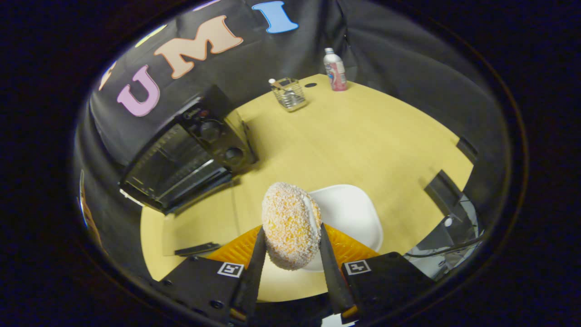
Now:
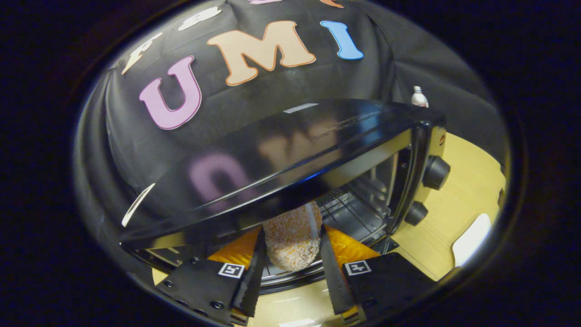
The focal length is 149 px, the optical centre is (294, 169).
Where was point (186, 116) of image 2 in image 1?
[151, 104]
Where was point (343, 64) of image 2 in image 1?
[273, 38]
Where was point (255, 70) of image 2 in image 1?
[191, 63]
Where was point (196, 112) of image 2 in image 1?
[158, 100]
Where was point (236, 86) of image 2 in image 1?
[179, 77]
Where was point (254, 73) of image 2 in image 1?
[191, 65]
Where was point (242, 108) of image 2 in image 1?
[188, 90]
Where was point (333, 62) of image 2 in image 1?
[261, 38]
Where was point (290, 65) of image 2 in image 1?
[219, 51]
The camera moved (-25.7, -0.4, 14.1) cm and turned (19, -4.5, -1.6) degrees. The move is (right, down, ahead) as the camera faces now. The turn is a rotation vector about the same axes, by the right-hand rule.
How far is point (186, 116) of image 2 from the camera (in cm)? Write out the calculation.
In image 1: (151, 104)
Lens distortion: too large to triangulate
Depth by eye ~ 42.6 cm
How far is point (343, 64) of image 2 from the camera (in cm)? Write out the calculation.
In image 1: (273, 38)
Lens distortion: too large to triangulate
Depth by eye ~ 46.3 cm
